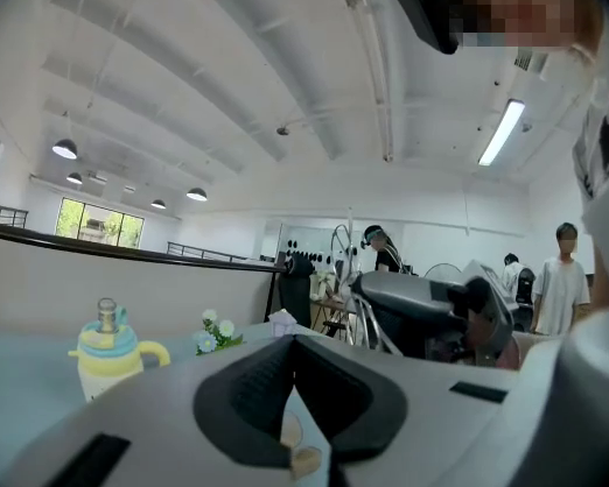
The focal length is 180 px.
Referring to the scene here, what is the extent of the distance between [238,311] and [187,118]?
3.830 meters

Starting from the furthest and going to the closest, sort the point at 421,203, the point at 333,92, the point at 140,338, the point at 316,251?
the point at 316,251, the point at 421,203, the point at 333,92, the point at 140,338

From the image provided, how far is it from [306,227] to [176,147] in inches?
160.90

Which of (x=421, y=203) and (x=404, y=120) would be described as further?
(x=421, y=203)

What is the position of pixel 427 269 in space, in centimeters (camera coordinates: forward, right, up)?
(268.4, 210.2, -43.3)

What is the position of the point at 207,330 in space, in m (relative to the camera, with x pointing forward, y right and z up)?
(0.340, -0.220, -0.200)

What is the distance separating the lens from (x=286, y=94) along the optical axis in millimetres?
2254

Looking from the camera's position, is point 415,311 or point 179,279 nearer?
point 415,311

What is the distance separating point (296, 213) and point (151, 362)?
3699 millimetres

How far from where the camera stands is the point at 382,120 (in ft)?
7.309

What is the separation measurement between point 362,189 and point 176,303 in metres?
3.505

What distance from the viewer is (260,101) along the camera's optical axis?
2.462 meters

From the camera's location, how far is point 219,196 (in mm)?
4878

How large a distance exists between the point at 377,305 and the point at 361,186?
3.624 m

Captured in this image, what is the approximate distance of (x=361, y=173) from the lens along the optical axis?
3424mm

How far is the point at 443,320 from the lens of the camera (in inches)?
4.29

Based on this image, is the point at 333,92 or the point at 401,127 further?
the point at 401,127

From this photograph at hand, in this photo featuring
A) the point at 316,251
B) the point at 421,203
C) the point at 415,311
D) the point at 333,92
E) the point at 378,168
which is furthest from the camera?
the point at 316,251

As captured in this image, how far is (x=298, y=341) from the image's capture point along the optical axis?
101 millimetres

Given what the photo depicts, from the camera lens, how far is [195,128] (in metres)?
2.907

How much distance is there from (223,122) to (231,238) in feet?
9.338

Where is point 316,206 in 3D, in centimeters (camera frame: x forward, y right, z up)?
(368.7, 26.3, 78.0)

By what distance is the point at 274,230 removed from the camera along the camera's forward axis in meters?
5.251
